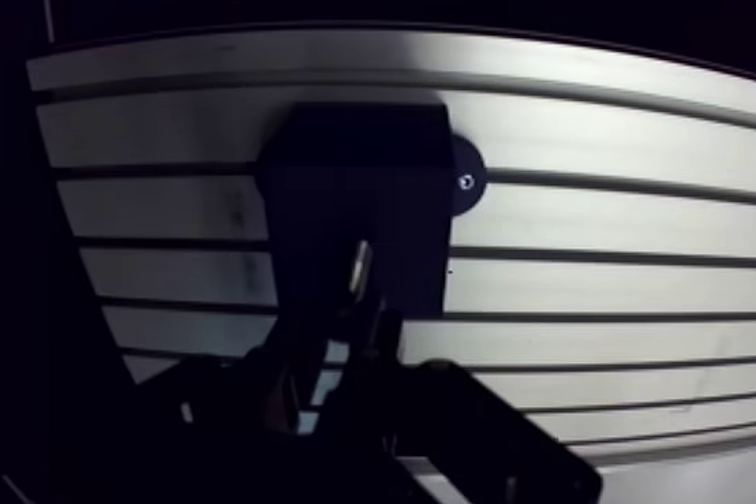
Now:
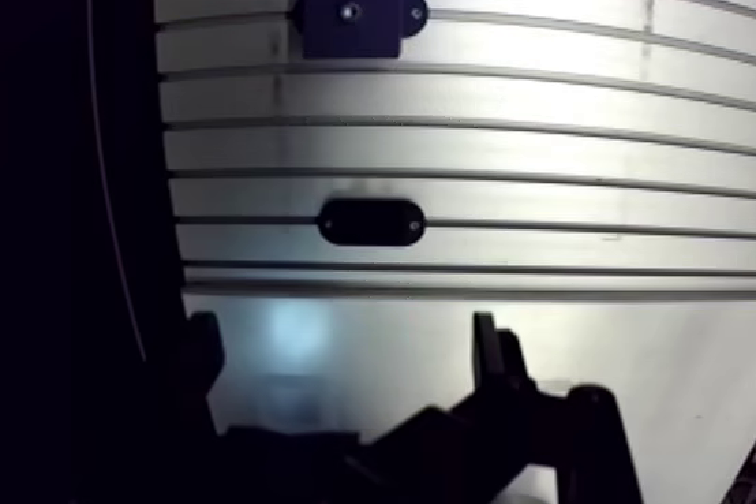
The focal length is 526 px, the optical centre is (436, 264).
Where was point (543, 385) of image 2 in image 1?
out of view
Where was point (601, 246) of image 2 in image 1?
[667, 418]
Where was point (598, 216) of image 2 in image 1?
[672, 394]
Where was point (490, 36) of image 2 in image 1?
[579, 209]
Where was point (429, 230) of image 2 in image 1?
hidden
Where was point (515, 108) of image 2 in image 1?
[597, 299]
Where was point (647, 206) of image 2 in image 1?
[729, 379]
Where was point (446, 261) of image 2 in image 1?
hidden
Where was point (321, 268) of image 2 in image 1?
hidden
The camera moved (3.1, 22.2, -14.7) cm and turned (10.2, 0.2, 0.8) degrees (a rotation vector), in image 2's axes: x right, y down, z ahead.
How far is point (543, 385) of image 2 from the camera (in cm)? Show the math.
Match in image 1: out of view, so can't triangulate
Depth ≈ 60.2 cm
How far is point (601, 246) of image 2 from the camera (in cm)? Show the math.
Match in image 1: (667, 418)
Lens distortion: too large to triangulate
Depth ≈ 53.2 cm
